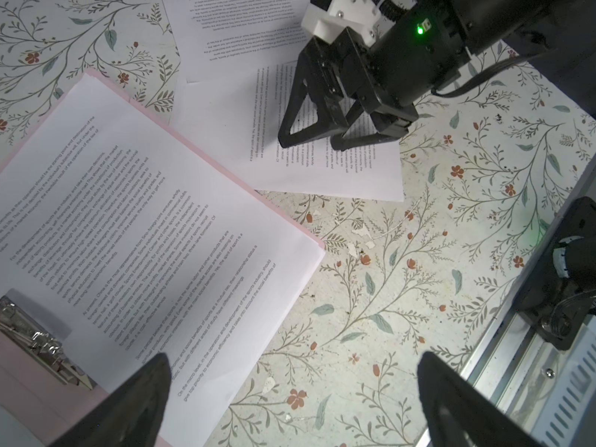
How far is the pale pink folder @ [16, 377] from where the picture was taken (centimeters)? Roughly is fine. Answer in a sentence. -> The pale pink folder @ [16, 377] lies at roughly 21cm from the camera.
Q: distance between the silver clip @ [32, 336] and the pale pink folder @ [16, 377] (centimeters)? Roughly is fine. Answer in a sentence. -> The vector from the silver clip @ [32, 336] to the pale pink folder @ [16, 377] has a length of 3cm.
dist point [142, 408] to point [139, 295] (centimeters)? Roughly is fine. Answer in a sentence. -> A straight line from point [142, 408] to point [139, 295] would be 21cm long.
For this image, determine the depth of the silver clip @ [32, 336]. Report lengths in centimeters. Roughly is fine. Answer in a sentence. -> The distance from the camera to the silver clip @ [32, 336] is 22cm.
distance camera point [274, 180]
Report lengths in centimeters. Roughly is fine. Tell me briefly. -> Point [274, 180] sits 30cm from the camera.
Distance, point [193, 169] to point [274, 180] (centimeters)? Roughly is fine. Tell me briefly. -> Between point [193, 169] and point [274, 180], the distance is 10cm.
What's the distance to point [139, 295] from the camera position (centimeters)? Roughly is fine. Tell me briefly. -> The camera sees point [139, 295] at a depth of 25cm.
